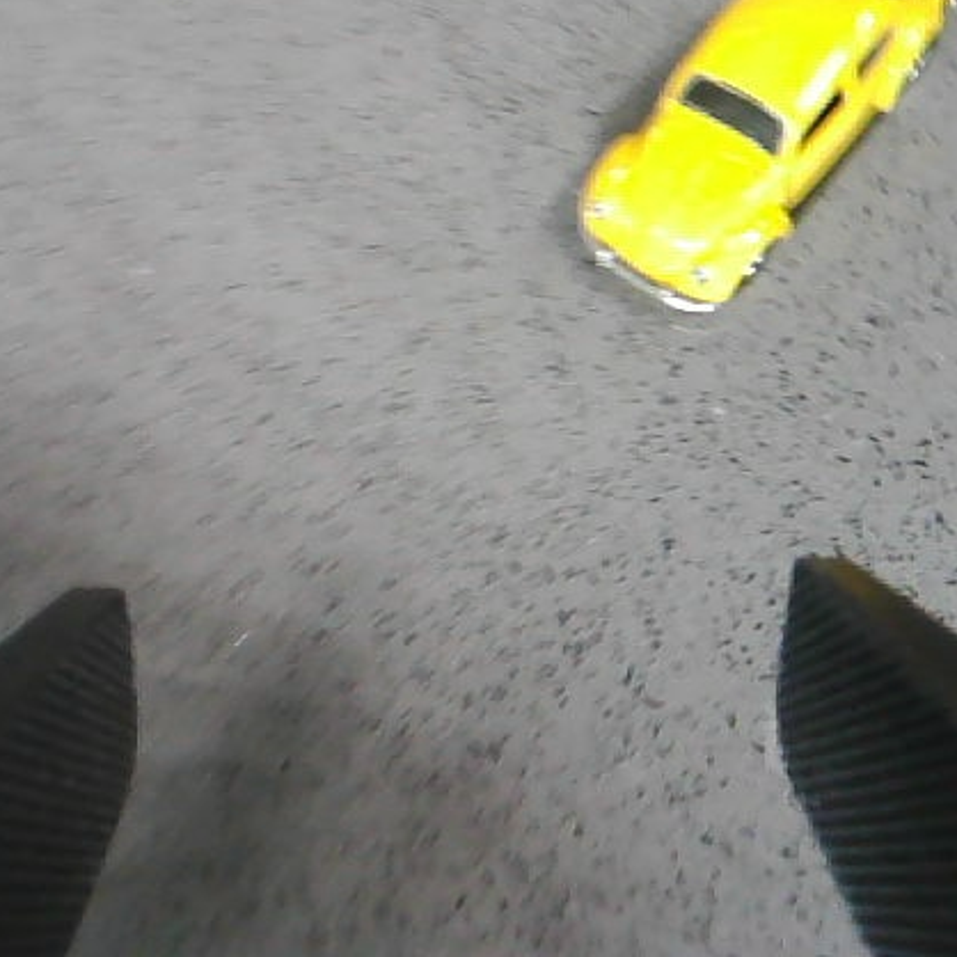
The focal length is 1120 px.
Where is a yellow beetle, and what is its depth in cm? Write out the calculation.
Location: (813, 51)
Edges: (691, 50), (831, 165)
Size in pixels = sqrt((831 - 691)^2 + (165 - 50)^2) = 181 px
Physical size ≈ 4.6 cm
Distance = focal length * physical size / size in pixels = 1120 * 4.6 / 181 = 28.5 cm
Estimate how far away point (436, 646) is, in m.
0.283
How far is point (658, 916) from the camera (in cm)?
25.3
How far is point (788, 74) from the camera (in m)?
0.272
